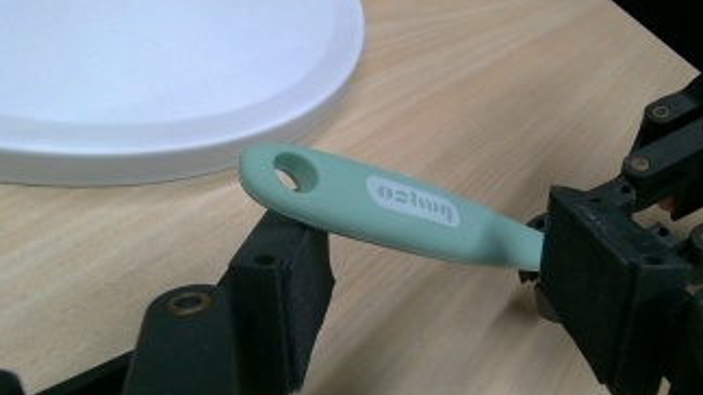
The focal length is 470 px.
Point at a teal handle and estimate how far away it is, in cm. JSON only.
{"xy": [348, 196], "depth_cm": 8.7}
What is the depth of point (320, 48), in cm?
18.4
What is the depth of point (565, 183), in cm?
22.1
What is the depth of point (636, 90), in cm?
32.5
